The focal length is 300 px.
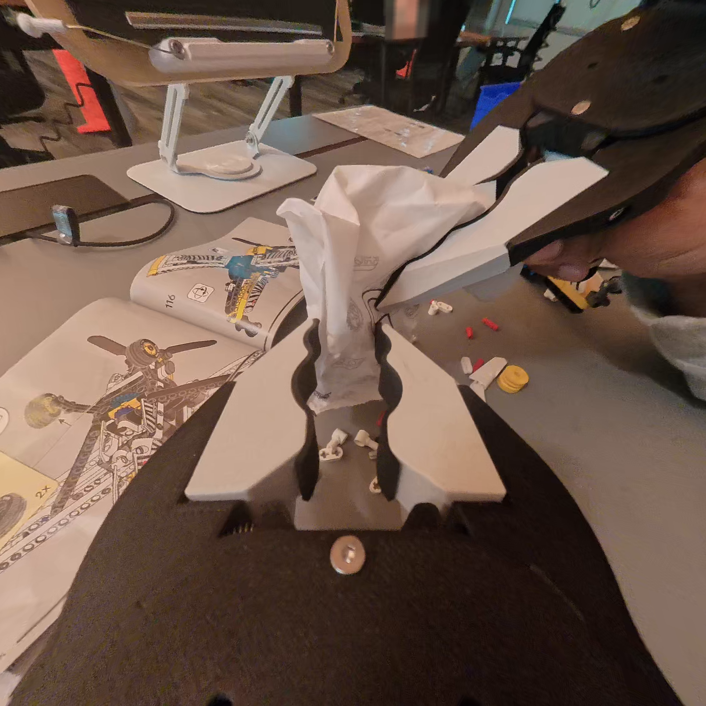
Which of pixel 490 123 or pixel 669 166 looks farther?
pixel 490 123

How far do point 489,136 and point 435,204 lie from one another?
5.9 centimetres

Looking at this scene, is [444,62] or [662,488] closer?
[662,488]

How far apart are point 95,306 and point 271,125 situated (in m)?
0.558

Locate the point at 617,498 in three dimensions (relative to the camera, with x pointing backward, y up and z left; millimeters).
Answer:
(-191, -93, -170)

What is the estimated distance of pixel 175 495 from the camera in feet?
0.206

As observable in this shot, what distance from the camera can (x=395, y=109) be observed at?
6.830ft

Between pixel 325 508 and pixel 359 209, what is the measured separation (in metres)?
0.156

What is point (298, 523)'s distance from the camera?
16.4 centimetres

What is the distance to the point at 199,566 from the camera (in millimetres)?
49

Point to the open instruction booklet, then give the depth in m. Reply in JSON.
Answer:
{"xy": [191, 305], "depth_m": 0.231}

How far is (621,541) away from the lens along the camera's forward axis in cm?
17.5

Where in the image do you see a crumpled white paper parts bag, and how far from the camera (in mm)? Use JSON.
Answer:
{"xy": [382, 229], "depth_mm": 122}

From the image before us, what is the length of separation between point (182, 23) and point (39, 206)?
0.809ft

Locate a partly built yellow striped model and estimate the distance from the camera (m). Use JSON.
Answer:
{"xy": [569, 294], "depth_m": 0.275}

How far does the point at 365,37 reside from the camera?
6.102ft

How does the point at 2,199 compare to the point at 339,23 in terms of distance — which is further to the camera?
the point at 339,23

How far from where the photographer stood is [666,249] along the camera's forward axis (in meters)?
0.139

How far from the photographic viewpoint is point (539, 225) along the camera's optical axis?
0.114 m

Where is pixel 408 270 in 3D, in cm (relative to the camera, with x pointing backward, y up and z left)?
(-13.9, 3.9, -2.6)
